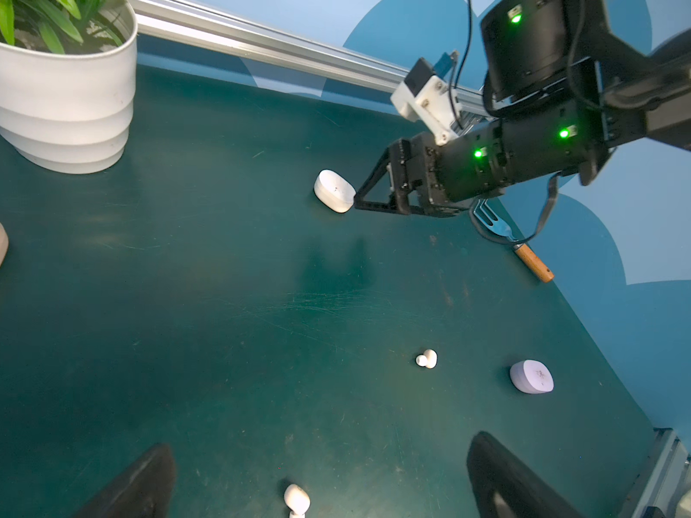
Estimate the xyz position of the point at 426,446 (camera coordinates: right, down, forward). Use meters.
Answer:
(0.085, 0.189, 0.305)

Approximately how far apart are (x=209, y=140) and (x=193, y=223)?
0.125 meters

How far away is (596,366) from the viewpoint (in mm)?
561

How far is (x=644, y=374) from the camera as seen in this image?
1.947 feet

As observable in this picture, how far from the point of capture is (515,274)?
1.902ft

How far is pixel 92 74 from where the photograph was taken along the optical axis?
200 mm

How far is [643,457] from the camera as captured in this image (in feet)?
1.630

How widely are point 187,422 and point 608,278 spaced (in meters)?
0.758

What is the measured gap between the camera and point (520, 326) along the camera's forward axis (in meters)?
0.503

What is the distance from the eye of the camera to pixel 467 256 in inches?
20.78

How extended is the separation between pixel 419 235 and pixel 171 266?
14.27 inches

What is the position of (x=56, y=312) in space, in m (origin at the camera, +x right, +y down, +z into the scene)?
(-0.225, 0.038, 0.200)

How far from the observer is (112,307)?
0.221 metres

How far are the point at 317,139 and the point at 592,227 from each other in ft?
1.839

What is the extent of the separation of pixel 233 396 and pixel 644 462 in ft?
2.168

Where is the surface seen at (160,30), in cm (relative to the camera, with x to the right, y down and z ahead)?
(-20.0, -22.8, 31.7)

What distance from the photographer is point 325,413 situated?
268 mm

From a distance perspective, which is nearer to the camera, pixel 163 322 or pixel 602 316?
pixel 163 322

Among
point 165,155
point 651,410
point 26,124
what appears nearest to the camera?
point 26,124

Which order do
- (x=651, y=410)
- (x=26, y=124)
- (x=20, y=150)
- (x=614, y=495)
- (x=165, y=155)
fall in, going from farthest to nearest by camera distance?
(x=651, y=410) > (x=614, y=495) > (x=165, y=155) > (x=20, y=150) > (x=26, y=124)

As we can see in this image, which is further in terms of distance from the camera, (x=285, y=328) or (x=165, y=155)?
(x=165, y=155)

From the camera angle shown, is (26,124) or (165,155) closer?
(26,124)

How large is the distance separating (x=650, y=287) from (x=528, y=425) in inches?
15.11
